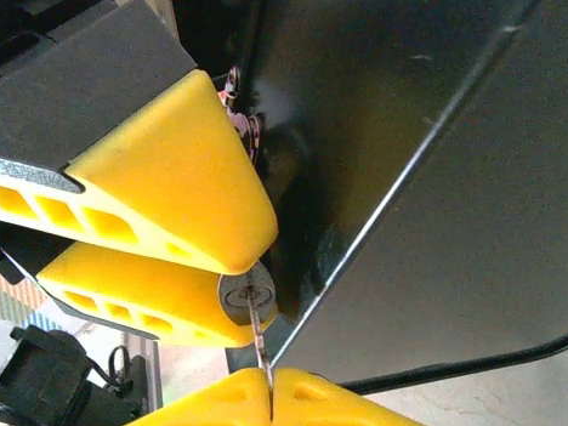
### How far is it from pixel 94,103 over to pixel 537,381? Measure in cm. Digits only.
26.0

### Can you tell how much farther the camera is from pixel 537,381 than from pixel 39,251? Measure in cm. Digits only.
12.7

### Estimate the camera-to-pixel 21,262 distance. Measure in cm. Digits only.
12.5

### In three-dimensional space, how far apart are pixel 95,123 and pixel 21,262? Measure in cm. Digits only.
5.9

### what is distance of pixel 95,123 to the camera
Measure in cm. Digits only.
8.9

